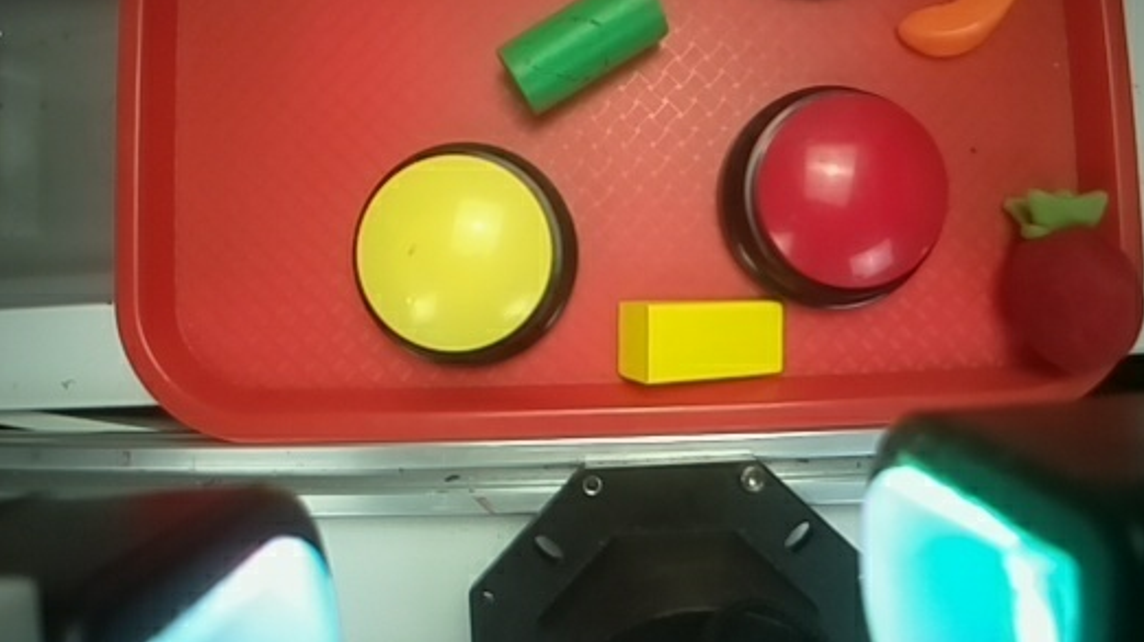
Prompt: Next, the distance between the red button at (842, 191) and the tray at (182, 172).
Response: 26.0 cm

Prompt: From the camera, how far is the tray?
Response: About 29.0 cm.

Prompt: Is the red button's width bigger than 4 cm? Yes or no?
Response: Yes.

